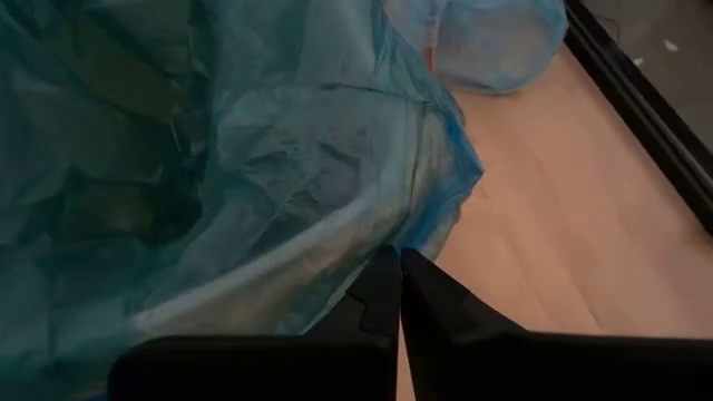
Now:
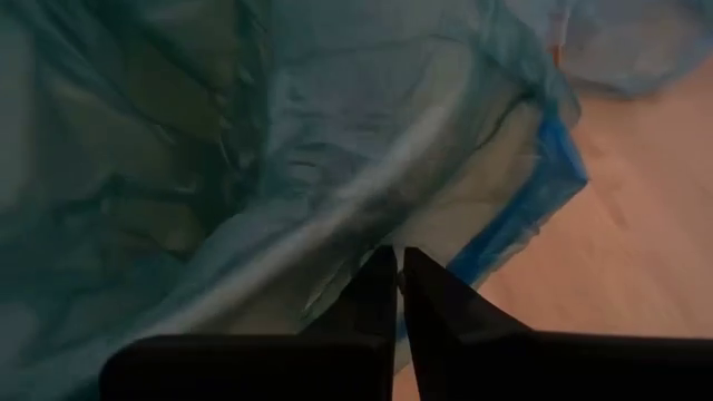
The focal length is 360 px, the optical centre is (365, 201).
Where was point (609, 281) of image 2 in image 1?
[476, 245]
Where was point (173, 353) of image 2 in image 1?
on the gripper
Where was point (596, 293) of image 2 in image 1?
[465, 255]
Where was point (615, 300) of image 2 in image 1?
[479, 260]
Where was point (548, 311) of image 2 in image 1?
hidden
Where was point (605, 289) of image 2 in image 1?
[472, 251]
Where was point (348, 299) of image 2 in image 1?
on the gripper
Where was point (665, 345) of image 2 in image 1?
on the gripper
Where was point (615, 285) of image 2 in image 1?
[480, 249]
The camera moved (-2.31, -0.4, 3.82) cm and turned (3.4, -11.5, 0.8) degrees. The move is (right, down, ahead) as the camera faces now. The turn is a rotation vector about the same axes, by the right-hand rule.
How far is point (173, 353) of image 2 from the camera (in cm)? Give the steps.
Same point in image 1: it moves with the camera, so can't triangulate
Depth ≈ 3.4 cm
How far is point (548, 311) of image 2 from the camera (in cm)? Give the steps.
Same point in image 1: hidden, so can't triangulate
Depth ≈ 33.1 cm
